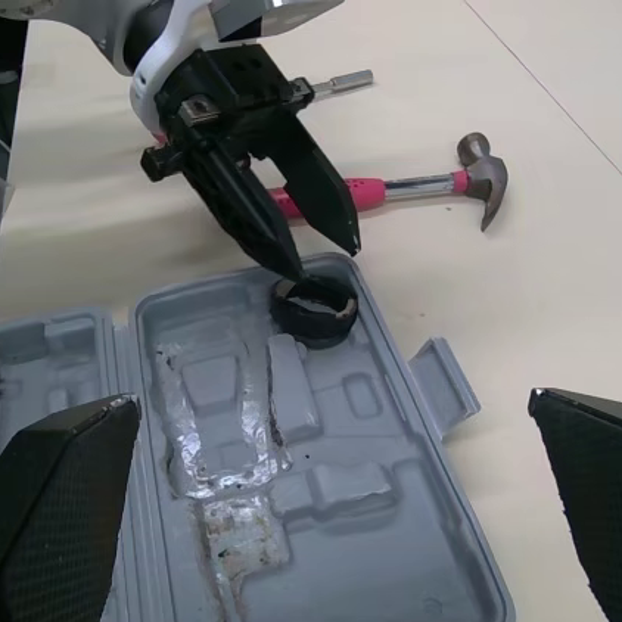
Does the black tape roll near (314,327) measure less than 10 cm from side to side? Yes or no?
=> yes
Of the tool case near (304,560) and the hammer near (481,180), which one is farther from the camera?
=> the hammer
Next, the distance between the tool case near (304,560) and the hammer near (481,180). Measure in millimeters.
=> 260 mm
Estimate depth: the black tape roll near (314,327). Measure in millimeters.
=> 285 mm
